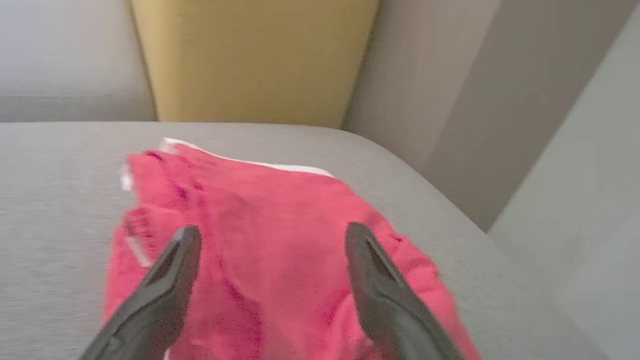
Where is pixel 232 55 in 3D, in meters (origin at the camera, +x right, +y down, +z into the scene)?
(-0.119, -0.169, 0.489)

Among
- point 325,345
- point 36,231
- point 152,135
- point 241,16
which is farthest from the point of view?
point 241,16

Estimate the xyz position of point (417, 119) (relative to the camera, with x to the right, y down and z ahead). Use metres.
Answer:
(0.133, -0.084, 0.535)

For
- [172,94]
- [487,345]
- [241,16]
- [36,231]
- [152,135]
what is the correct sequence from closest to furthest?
1. [36,231]
2. [487,345]
3. [152,135]
4. [241,16]
5. [172,94]

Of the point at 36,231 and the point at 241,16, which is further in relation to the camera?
the point at 241,16

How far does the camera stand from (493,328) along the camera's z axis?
267 mm

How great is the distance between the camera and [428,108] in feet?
1.70

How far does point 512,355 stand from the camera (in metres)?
0.25

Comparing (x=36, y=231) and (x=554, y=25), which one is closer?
(x=36, y=231)

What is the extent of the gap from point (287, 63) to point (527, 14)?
293mm

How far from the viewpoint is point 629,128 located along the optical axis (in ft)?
1.76

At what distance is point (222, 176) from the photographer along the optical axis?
0.17 meters

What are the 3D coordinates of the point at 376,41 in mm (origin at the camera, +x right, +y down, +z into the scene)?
(84, -211, 584)

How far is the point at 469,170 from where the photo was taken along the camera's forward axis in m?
0.58

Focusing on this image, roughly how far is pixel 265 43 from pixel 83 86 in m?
0.28

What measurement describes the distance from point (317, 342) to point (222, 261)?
44 millimetres

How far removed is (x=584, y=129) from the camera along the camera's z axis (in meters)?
0.59

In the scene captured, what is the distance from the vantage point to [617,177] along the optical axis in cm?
54.6

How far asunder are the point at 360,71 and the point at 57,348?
566 mm

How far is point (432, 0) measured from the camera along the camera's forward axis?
1.628 feet

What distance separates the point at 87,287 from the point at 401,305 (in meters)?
0.19

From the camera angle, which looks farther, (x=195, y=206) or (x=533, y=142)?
(x=533, y=142)

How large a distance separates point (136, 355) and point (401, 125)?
0.53m
